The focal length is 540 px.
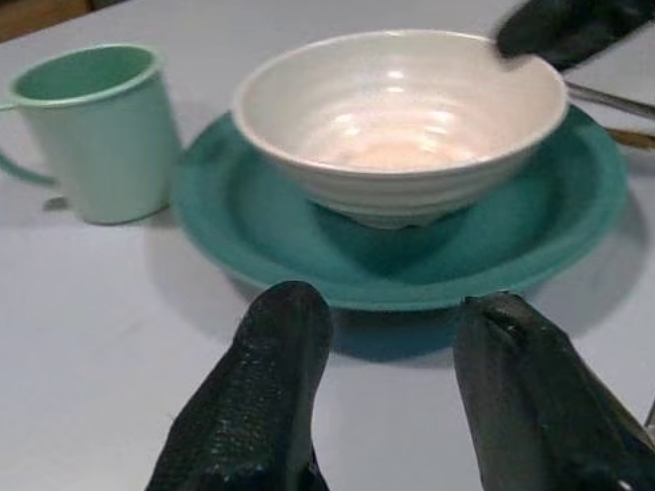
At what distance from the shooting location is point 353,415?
0.200 m

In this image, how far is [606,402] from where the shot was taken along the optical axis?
6.4 cm

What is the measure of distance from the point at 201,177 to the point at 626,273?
0.211 m

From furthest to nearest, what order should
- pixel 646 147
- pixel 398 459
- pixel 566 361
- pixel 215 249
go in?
pixel 646 147 > pixel 215 249 > pixel 398 459 > pixel 566 361

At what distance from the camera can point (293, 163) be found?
0.701 ft

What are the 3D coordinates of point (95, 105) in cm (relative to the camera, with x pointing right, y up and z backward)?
(-11.0, 6.6, -26.3)

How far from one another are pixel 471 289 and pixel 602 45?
6.02 inches

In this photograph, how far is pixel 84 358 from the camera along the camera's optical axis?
0.241 meters

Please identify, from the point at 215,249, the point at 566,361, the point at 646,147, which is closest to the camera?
the point at 566,361

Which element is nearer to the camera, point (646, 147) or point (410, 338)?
point (410, 338)

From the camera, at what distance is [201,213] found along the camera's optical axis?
0.265 meters

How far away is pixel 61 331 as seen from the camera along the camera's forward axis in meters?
0.255

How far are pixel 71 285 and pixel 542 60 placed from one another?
258 millimetres

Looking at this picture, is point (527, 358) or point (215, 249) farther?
point (215, 249)

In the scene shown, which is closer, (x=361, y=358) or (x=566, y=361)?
(x=566, y=361)

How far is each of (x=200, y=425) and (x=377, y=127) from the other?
25.9cm

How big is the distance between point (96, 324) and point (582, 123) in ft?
0.861

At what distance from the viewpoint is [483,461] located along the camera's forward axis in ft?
0.269

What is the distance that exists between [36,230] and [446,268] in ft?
0.773

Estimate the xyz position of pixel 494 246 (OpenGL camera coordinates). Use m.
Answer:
(0.078, -0.001, -0.253)

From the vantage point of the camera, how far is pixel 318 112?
0.297 meters

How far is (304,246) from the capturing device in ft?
0.873

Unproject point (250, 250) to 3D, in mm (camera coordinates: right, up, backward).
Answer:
(-34, -3, -247)
